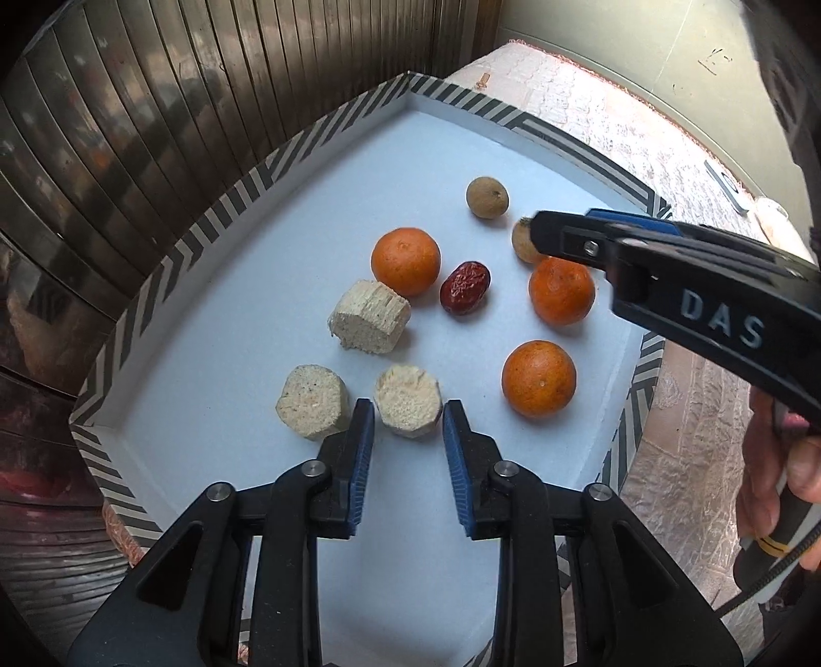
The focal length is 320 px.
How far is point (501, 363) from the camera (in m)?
0.143
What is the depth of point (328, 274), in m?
0.156
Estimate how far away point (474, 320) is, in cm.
15.0
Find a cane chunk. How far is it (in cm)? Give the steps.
Pixel: (408, 400)
Edge pixels: (397, 365), (421, 435)
Size in pixels = √((421 - 397)² + (435 - 365)²) = 74 px
Physical size ≈ 2.8 cm
Depth = focal length × physical size / size in pixels = 320 × 2.8 / 74 = 12.1 cm
